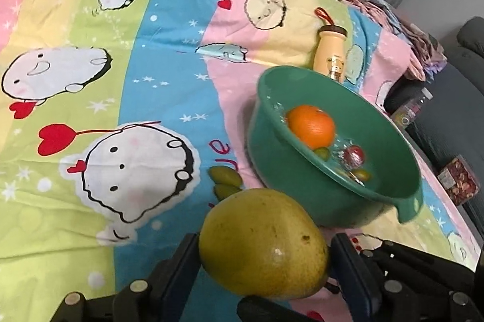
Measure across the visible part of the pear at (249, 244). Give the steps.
Real span ≈ 5.9 cm
Edge pixels: (198, 244), (326, 244)
Span in the image = 326 - 198 = 128 px
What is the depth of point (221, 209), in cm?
10.7
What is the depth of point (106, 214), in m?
0.146
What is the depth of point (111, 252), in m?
0.133
